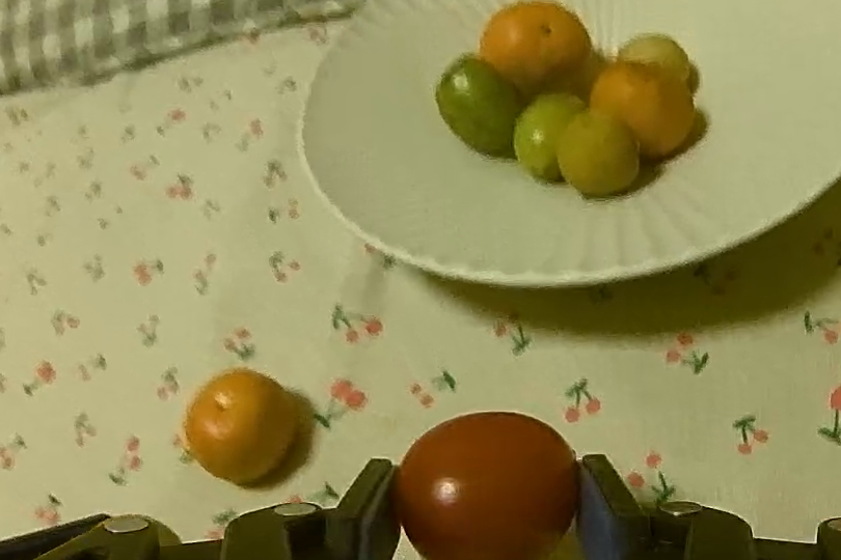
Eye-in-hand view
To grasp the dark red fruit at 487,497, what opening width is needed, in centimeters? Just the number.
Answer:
3.2
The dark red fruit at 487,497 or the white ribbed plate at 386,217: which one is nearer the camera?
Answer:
dark red fruit
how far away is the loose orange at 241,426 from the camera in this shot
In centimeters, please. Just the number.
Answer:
22.3
